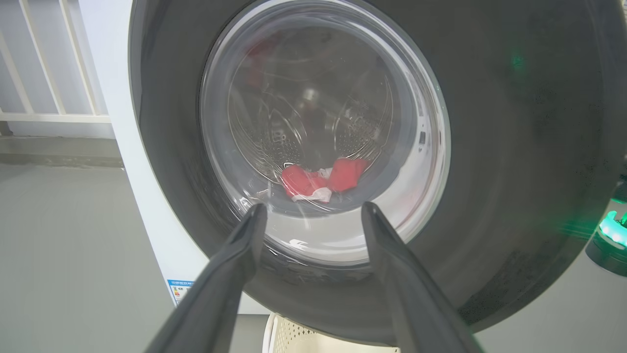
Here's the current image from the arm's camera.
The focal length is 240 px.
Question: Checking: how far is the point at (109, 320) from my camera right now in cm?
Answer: The depth is 49.6 centimetres.

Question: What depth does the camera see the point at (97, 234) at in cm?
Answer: Close to 70.9 centimetres.

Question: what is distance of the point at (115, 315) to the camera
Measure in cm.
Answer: That's 50.9 centimetres.

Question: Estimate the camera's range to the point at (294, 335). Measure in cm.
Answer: 46.9 centimetres, roughly.

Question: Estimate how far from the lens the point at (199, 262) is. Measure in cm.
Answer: Estimated at 43.5 centimetres.

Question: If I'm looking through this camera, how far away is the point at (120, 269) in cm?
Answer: Close to 60.9 centimetres.

